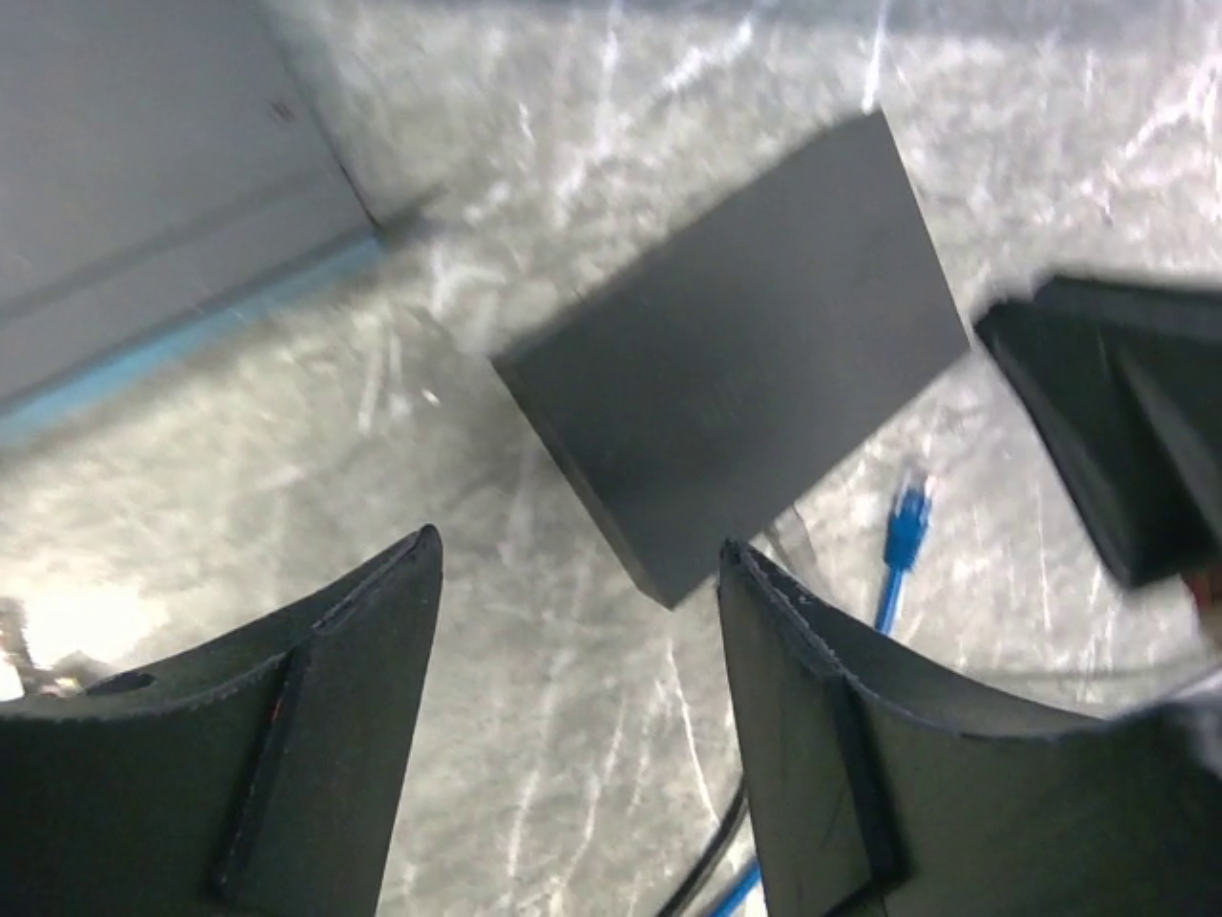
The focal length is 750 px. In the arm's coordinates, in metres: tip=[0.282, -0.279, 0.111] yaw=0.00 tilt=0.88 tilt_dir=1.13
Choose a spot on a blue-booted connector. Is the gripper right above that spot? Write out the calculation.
Blue-booted connector: at (913, 501)
Spot straight below the gripper: (449, 486)
Error right in the image ≈ 0.191 m
Error up in the image ≈ -0.015 m
Image right, in the arm's axes = (cos(yaw), sin(yaw)) = (cos(0.00), sin(0.00)) = (1.000, 0.000)
Image up, in the arm's axes = (-sin(yaw), cos(yaw)) = (0.000, 1.000)
Move = error right × image right + error up × image up = 0.191 × (1.000, 0.000) + (-0.015) × (0.000, 1.000) = (0.191, -0.015) m
New position = tip + move = (0.282, -0.279) + (0.191, -0.015) = (0.473, -0.294) m
Length of the move = √(0.191² + (-0.015)²) = 0.192 m
Lined up (within 0.02 m)? 0.192 ≥ 0.02, so no
